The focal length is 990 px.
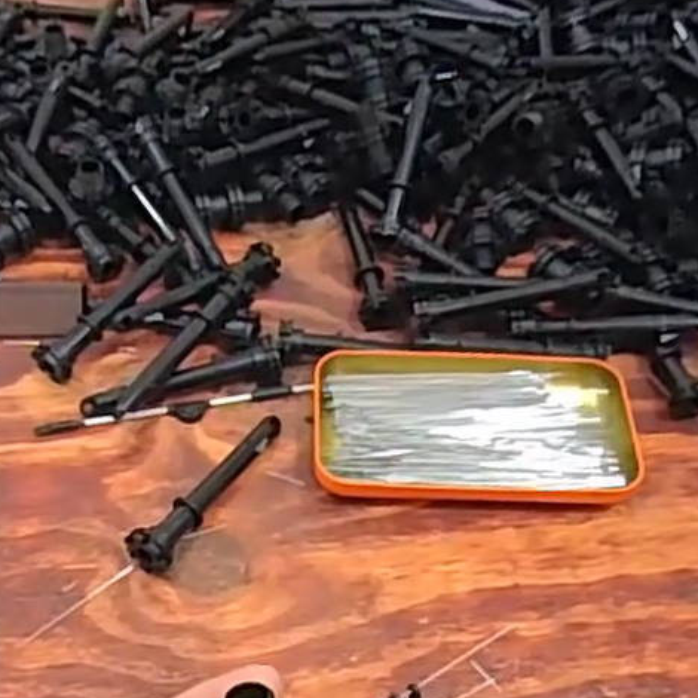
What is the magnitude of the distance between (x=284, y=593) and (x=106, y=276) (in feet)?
0.66

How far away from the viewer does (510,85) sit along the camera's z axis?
0.61m

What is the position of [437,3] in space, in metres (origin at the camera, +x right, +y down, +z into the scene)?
(0.059, -0.233, 0.712)

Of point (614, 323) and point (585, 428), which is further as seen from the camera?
point (614, 323)

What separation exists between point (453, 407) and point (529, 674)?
0.432ft

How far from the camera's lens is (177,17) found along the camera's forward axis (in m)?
0.66

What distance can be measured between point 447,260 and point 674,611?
208mm

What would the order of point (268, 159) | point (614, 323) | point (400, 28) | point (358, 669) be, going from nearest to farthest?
1. point (358, 669)
2. point (614, 323)
3. point (268, 159)
4. point (400, 28)

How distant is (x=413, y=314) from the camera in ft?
1.66

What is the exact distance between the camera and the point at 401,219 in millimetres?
544

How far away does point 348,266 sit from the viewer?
0.55 meters

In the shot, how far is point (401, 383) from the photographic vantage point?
1.568 feet

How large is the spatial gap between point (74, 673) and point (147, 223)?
0.26 meters

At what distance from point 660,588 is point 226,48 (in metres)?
0.41

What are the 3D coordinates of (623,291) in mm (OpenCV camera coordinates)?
(137, -28, 518)

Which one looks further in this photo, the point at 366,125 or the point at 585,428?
the point at 366,125

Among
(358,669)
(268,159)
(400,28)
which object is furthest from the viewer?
(400,28)

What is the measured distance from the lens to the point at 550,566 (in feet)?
1.41

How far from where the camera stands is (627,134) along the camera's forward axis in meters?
0.59

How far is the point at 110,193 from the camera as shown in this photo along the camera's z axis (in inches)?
21.00

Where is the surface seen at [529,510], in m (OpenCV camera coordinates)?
(0.081, 0.073, 0.447)

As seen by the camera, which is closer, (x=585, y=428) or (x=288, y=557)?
(x=288, y=557)

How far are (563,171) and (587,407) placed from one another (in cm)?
16.7
